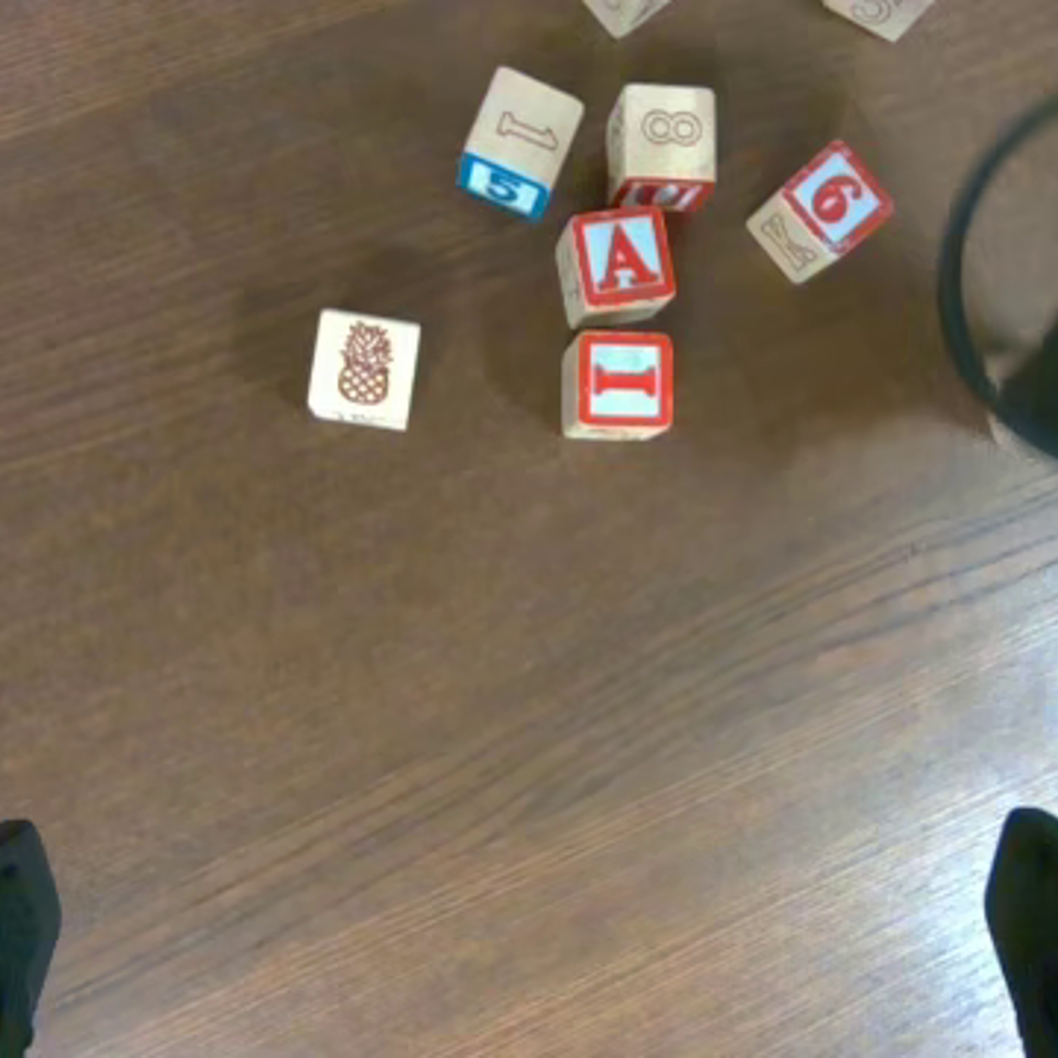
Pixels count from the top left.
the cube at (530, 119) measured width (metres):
0.03
